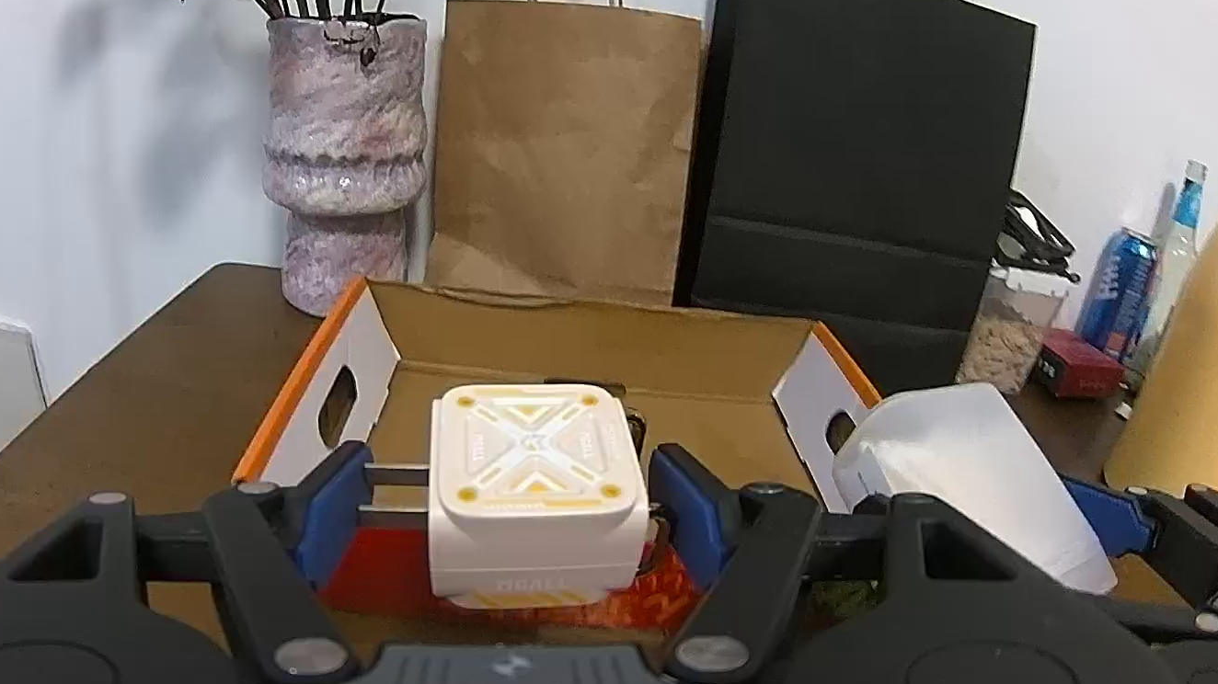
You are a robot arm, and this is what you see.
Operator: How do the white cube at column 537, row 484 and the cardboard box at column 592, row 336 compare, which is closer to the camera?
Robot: the white cube
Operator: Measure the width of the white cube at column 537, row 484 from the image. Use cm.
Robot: about 4.0cm
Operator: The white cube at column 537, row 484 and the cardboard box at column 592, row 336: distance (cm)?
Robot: about 35.2cm
